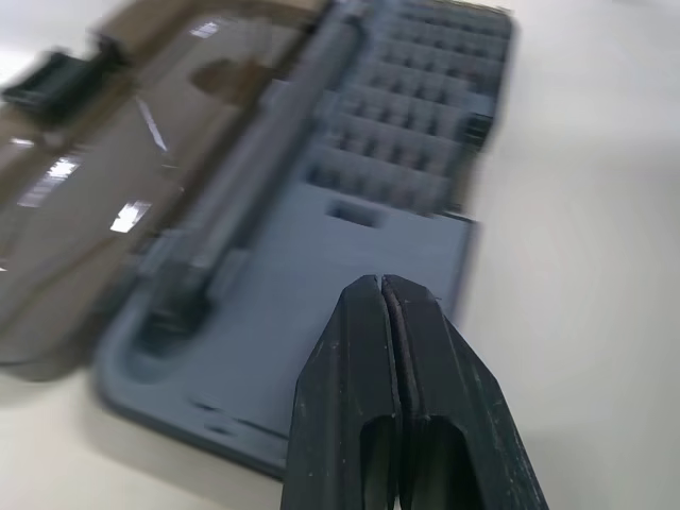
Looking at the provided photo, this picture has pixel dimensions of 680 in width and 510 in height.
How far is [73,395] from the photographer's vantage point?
0.349 ft

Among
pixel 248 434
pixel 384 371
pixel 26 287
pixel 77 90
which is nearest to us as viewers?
pixel 384 371

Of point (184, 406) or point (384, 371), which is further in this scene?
point (184, 406)

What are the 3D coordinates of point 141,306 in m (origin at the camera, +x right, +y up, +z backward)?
(-0.048, -0.012, -0.102)

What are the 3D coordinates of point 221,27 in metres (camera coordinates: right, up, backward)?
(-0.055, 0.107, -0.194)

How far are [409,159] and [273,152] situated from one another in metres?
0.044

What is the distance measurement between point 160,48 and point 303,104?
0.088m

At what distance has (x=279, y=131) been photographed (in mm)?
135

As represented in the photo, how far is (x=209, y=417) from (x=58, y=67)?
0.156m

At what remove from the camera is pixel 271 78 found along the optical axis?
0.565 ft

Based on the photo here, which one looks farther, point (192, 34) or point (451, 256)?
point (192, 34)

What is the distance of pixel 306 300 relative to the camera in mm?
107

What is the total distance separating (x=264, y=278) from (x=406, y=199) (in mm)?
51

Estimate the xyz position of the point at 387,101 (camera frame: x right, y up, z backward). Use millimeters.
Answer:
(17, 57, -153)

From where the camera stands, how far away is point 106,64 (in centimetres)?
17.1

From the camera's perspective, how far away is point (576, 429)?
0.105 meters

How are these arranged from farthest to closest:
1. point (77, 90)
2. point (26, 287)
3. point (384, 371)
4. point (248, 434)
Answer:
point (77, 90) → point (26, 287) → point (248, 434) → point (384, 371)

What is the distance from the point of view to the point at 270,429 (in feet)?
0.288

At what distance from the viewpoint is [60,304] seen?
0.114 meters

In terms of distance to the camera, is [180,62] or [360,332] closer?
[360,332]

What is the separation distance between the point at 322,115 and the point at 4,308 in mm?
113

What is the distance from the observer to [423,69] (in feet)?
0.539

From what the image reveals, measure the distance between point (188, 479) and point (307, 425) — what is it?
0.056 meters
